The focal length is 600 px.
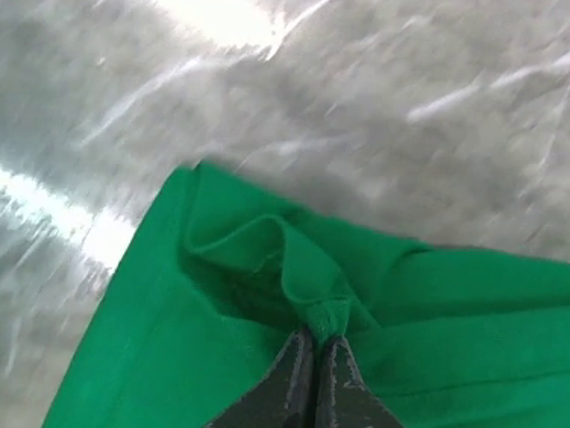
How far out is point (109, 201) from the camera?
0.193 m

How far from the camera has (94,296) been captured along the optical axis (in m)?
0.199

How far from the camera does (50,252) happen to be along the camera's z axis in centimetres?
19.5

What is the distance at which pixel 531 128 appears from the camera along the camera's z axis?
19.6 centimetres

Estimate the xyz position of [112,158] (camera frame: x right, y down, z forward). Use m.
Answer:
(-0.052, -0.016, 0.190)

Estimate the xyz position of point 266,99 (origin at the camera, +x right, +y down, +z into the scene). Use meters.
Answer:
(-0.005, -0.035, 0.189)

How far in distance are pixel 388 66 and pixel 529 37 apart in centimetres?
4.7

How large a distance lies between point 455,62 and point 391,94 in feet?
0.075

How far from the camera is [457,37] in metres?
0.189

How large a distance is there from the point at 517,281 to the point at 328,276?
0.230 ft

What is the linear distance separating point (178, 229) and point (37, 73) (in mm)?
60

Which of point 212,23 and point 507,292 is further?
point 507,292

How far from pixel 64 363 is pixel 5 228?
4.8 cm

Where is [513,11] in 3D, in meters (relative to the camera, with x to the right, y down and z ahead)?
(0.073, -0.064, 0.188)

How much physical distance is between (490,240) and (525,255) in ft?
0.049

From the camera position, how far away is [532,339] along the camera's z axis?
20.8 cm

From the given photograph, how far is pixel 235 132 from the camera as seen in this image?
19.1 centimetres

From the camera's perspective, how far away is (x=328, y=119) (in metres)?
0.192

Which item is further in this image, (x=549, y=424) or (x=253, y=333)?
(x=549, y=424)

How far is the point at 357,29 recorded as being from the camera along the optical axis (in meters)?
0.187

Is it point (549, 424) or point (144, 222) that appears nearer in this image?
point (144, 222)
